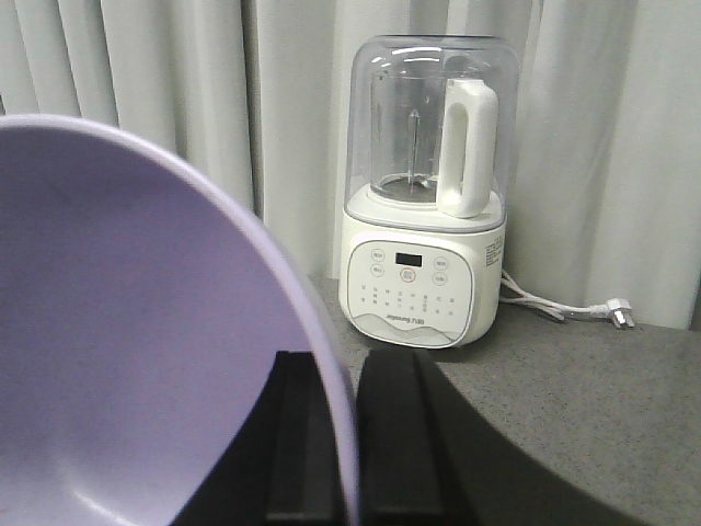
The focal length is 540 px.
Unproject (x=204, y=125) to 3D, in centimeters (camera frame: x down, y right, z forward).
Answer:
(-19.5, -23.5, 87.4)

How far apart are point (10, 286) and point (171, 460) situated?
0.065 meters

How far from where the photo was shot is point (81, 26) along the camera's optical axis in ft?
2.777

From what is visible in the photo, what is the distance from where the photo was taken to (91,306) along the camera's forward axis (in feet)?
0.502

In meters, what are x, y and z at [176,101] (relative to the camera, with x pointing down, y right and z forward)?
(-0.237, -0.283, 0.886)

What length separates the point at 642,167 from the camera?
2.319 ft

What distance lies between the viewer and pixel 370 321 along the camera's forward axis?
0.663 m

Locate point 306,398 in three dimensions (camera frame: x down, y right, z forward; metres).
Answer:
(0.026, -0.008, 0.093)

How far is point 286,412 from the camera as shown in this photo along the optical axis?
0.293ft

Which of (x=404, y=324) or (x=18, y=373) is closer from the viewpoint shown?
(x=18, y=373)

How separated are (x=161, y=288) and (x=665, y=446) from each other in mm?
556

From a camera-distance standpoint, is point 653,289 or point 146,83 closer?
point 653,289

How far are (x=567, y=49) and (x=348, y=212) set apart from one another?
1.104ft

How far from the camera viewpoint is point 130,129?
34.55 inches

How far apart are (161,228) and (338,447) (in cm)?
7.9

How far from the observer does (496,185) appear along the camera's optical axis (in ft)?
2.057

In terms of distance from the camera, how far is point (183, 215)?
5.16 inches

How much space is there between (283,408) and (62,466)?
0.343 ft

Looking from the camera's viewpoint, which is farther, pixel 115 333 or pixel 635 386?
pixel 635 386

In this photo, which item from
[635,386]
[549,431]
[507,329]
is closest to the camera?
[549,431]

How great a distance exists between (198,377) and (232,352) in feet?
0.049

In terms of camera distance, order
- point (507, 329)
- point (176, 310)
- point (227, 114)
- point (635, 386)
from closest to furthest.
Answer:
point (176, 310), point (635, 386), point (507, 329), point (227, 114)

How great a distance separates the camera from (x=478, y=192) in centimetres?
60.8
